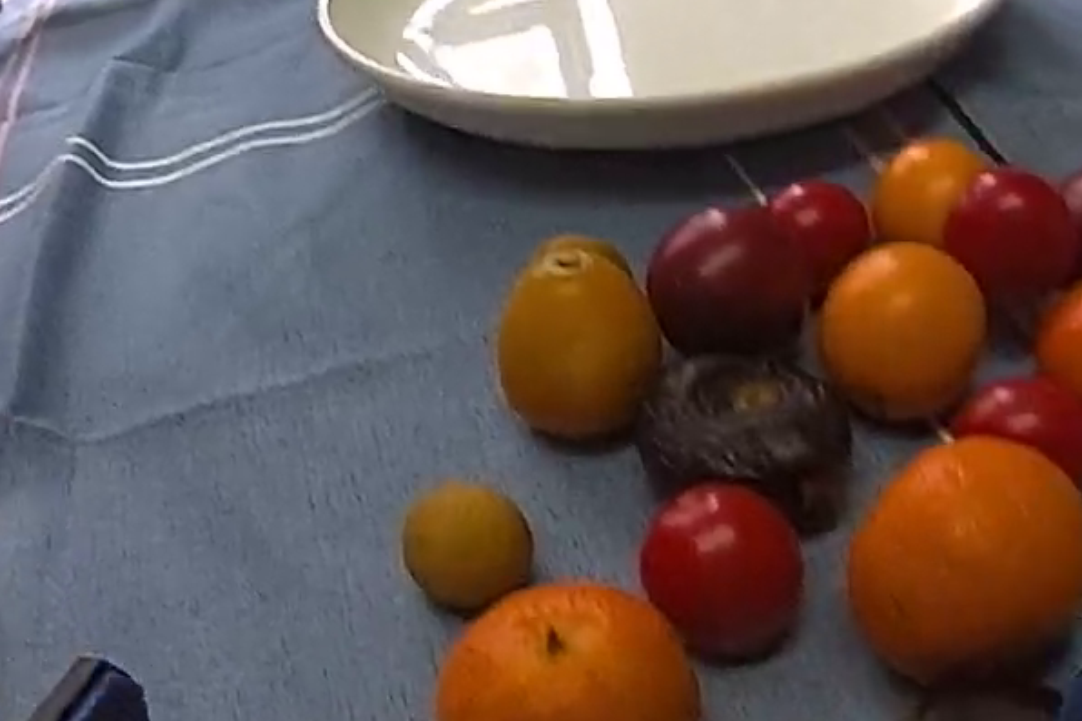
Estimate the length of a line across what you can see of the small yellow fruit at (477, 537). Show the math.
Real span ≈ 2.5 cm
Endpoints: (410, 576), (522, 512)
Apparent span = √((522 − 410)² + (576 − 512)²) = 129 px
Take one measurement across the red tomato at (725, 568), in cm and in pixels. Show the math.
Real span ≈ 3.2 cm
Endpoints: (666, 504), (785, 633)
Apparent span = √((785 − 666)² + (633 − 504)²) = 176 px
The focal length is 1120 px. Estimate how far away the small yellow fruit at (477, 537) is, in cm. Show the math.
Depth = focal length × real span / apparent span = 1120 × 2.5 / 129 = 21.7 cm
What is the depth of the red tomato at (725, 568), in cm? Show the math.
Depth = focal length × real span / apparent span = 1120 × 3.2 / 176 = 20.4 cm
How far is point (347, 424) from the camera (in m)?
0.267
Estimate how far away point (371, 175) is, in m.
0.352
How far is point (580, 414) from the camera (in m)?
0.241
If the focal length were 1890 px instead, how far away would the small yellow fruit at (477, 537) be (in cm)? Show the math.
Depth = focal length × real span / apparent span = 1890 × 2.5 / 129 = 36.6 cm
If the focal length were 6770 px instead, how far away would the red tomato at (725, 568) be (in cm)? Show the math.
Depth = focal length × real span / apparent span = 6770 × 3.2 / 176 = 123.1 cm
